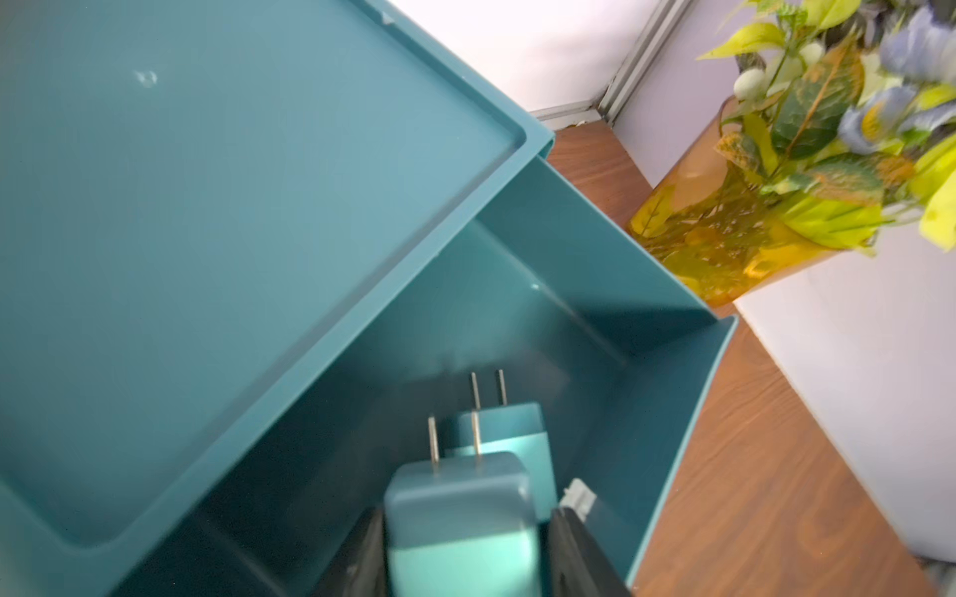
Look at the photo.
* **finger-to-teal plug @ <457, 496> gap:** 2 cm.
